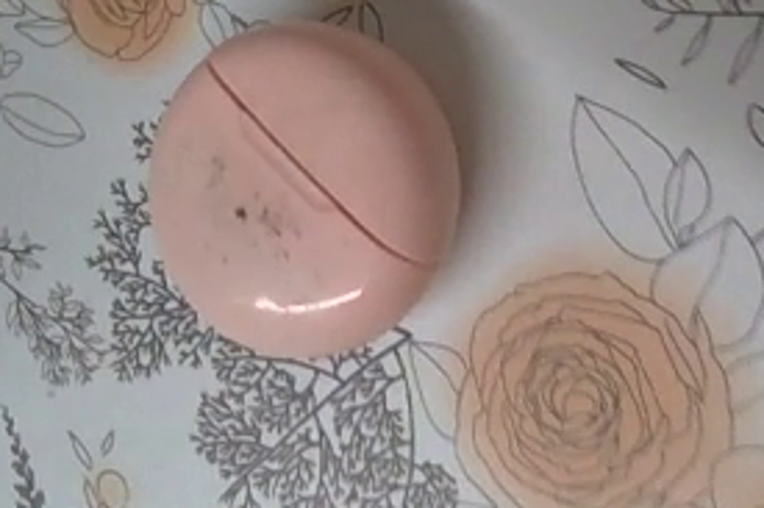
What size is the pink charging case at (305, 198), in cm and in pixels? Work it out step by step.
Actual size ≈ 4.8 cm
Endpoints: (305, 23), (305, 356)
Size in the image = 356 − 23 = 333 px
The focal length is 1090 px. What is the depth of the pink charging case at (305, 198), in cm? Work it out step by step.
Depth = focal length × actual size ÷ size in the image = 1090 × 4.8 ÷ 333 = 15.7 cm
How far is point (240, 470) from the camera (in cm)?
18.2
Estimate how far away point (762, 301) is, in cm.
14.7
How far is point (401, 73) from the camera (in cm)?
15.4
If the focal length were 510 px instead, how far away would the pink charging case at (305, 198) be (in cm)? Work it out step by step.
Depth = focal length × actual size ÷ size in the image = 510 × 4.8 ÷ 333 = 7.4 cm
